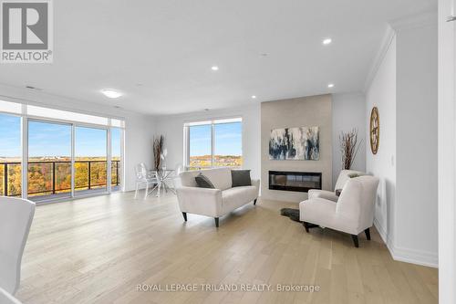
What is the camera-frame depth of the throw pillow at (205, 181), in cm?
368.0
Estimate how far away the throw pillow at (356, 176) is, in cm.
341.2
